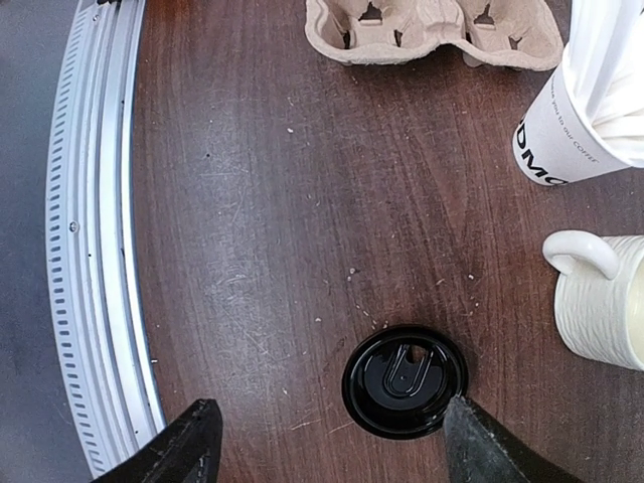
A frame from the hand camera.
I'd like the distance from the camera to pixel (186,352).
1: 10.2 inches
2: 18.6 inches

1

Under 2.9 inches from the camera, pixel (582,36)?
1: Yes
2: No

2

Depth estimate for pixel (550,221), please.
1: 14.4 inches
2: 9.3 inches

2

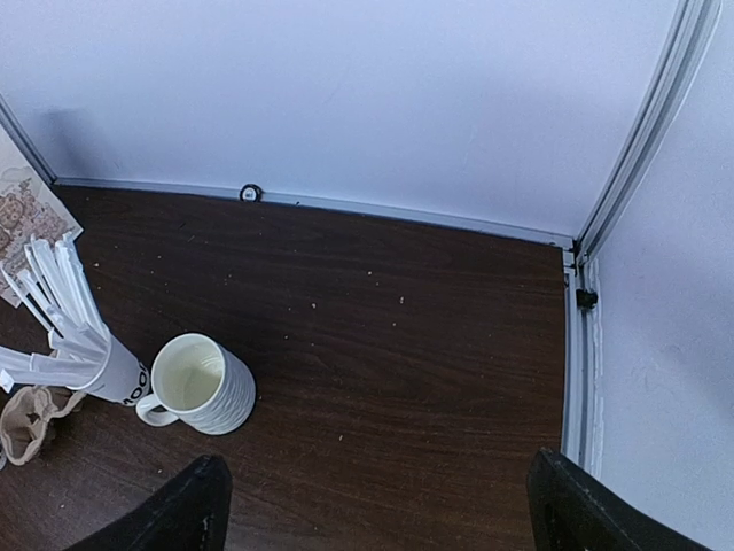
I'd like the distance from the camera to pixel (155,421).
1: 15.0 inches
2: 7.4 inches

1

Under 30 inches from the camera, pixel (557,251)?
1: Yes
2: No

1

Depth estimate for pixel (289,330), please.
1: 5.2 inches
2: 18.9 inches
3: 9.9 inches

2

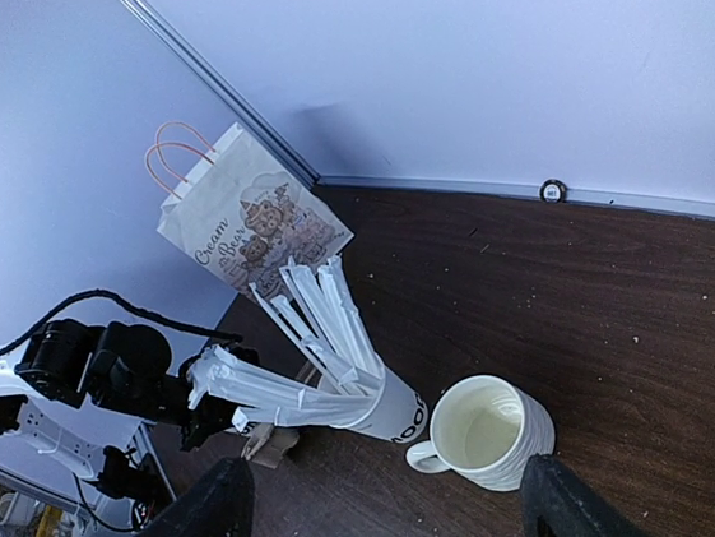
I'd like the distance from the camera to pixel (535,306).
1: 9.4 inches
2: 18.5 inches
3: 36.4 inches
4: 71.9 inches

2

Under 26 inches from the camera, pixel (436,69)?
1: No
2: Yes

2

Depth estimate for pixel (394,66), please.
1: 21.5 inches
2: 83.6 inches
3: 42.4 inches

1

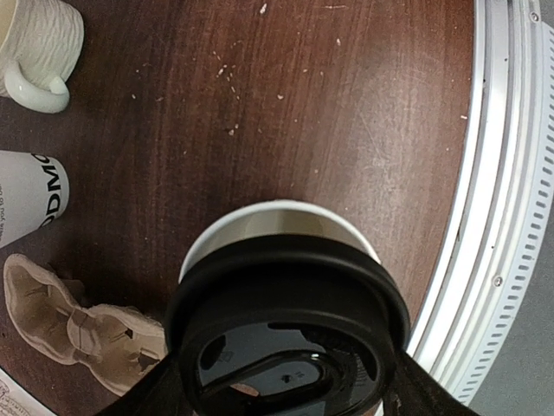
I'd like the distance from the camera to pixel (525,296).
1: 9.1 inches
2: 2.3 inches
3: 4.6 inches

1

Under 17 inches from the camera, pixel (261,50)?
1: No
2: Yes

2

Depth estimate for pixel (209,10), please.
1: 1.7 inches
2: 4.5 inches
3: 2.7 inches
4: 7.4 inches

4

